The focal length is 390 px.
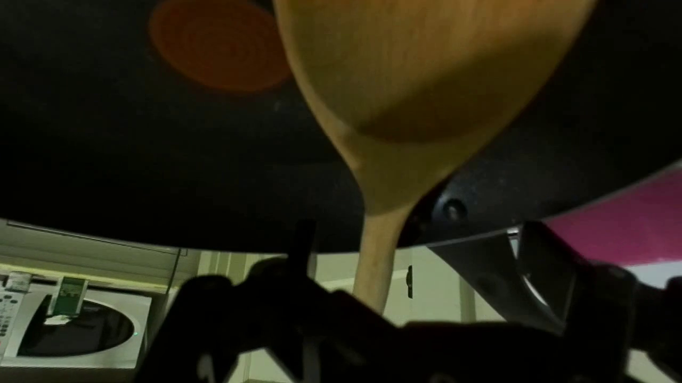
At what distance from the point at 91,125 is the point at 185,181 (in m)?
0.050

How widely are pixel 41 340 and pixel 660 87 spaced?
1608 millimetres

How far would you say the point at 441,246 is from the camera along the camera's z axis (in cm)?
23.2

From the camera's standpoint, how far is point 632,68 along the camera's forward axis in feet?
0.392

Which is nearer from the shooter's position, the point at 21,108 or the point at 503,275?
the point at 21,108

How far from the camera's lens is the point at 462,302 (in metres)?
0.551

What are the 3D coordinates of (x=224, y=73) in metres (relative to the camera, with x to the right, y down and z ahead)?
(-0.046, -0.046, 0.151)

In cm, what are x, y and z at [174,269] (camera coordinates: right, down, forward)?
(-58.1, 26.5, 134.1)

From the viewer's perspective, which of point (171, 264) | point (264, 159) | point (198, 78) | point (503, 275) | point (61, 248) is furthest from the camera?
point (171, 264)

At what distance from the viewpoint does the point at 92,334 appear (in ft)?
4.321

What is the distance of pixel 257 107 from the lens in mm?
174

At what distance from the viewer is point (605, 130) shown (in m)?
0.138

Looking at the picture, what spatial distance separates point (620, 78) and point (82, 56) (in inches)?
7.25

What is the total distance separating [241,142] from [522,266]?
0.143m

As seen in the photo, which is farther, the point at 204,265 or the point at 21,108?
the point at 204,265

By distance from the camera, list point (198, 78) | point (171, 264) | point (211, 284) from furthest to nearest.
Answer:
point (171, 264), point (198, 78), point (211, 284)

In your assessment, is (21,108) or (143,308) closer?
(21,108)

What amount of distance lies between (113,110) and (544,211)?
19.5 cm

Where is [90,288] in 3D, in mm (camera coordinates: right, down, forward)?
(-864, 327, 1336)

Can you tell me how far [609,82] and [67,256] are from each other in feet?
4.574

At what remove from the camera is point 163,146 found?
7.61 inches

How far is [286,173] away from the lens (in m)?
0.222

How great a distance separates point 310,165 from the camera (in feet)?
0.725
